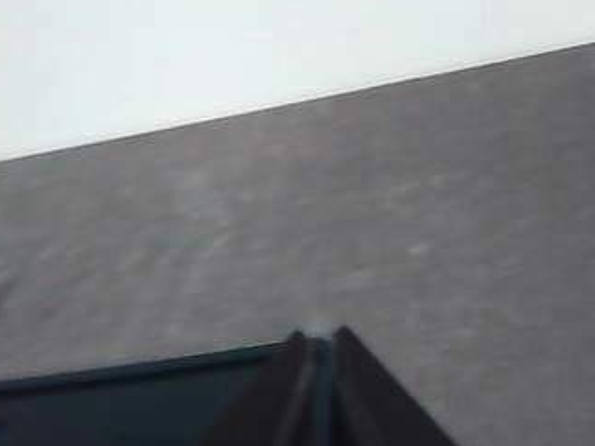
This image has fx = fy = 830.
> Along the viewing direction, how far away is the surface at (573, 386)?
41.3 cm.
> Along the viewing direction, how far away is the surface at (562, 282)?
47.7 cm.
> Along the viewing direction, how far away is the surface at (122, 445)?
46.1 cm.
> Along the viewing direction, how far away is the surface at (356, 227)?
58.5 cm.
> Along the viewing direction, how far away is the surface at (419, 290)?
50.8 cm.
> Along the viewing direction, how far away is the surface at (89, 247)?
66.5 cm.
